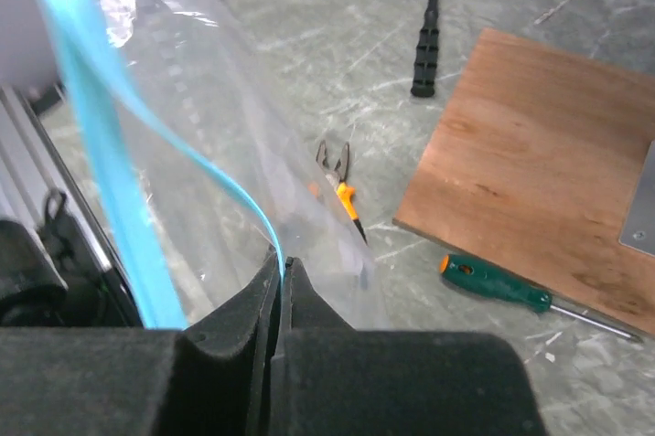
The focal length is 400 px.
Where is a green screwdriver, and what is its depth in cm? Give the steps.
Location: (468, 271)
Edge pixels: (441, 263), (639, 337)
Apparent size = √((639 − 441)² + (337 − 263)²) = 211 px
Physical size ≈ 16.2 cm
Depth = focal length × physical size ÷ apparent size = 400 × 16.2 ÷ 211 = 30.7 cm
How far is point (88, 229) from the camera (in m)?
0.405
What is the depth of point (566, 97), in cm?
36.2
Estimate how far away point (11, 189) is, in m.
0.431
